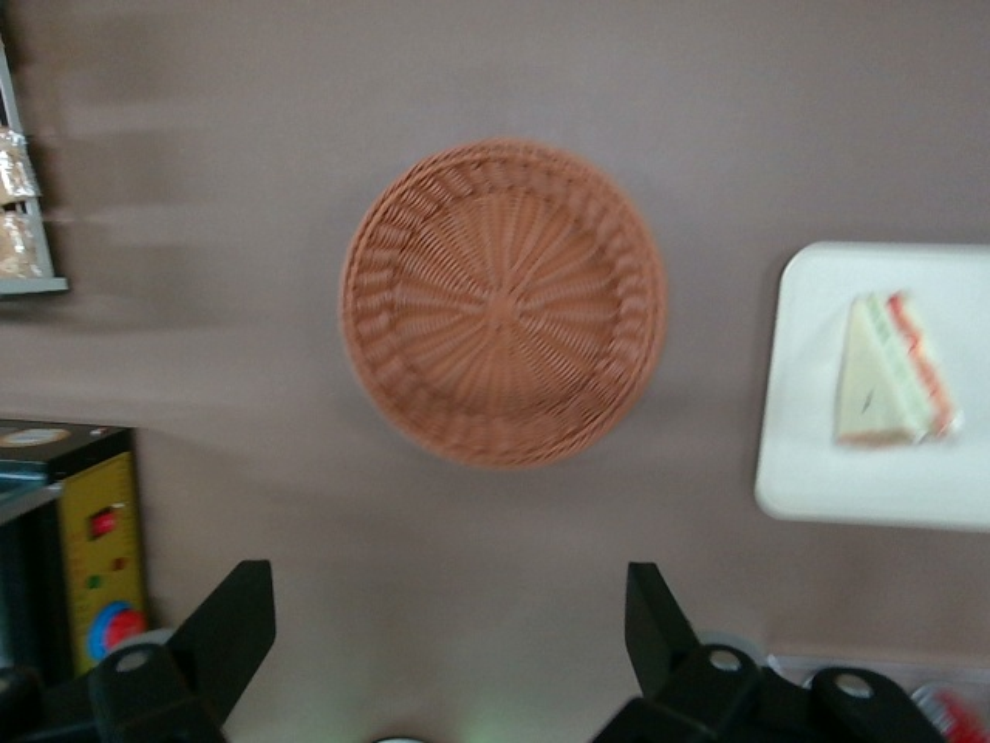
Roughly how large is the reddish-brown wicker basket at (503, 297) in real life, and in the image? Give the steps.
Real span: about 29.1 cm
Opposite edges: (388, 188), (619, 419)
Span in pixels = sqrt((619 - 388)^2 + (419 - 188)^2) = 327 px
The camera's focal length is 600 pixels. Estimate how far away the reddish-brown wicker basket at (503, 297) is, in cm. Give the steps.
Distance = focal length * real span / span in pixels = 600 * 29.1 / 327 = 53.4 cm
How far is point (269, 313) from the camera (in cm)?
61.3
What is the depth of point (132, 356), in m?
0.634
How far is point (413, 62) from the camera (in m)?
0.553
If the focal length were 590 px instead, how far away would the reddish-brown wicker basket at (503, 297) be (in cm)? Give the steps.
Distance = focal length * real span / span in pixels = 590 * 29.1 / 327 = 52.5 cm
